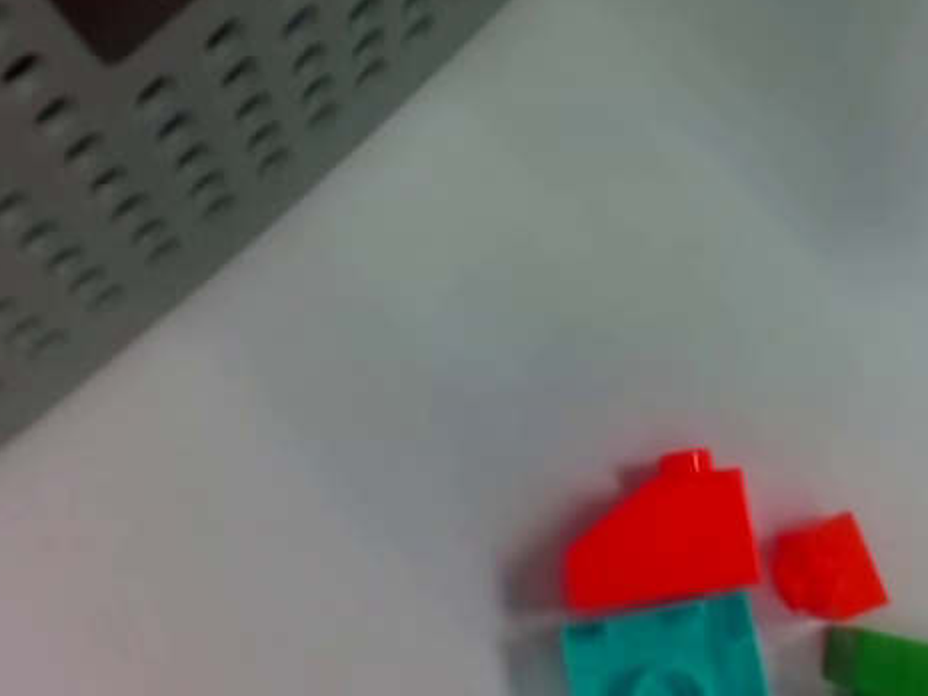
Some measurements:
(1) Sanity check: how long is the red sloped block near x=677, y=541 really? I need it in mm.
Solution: 30 millimetres.
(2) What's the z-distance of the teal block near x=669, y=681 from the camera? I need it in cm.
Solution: 20.0 centimetres.
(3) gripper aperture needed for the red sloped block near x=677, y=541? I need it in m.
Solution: 0.019 metres.
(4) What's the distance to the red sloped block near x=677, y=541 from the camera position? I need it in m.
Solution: 0.201 metres.
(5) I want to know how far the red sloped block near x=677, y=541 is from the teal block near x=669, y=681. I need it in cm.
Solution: 2.3 centimetres.
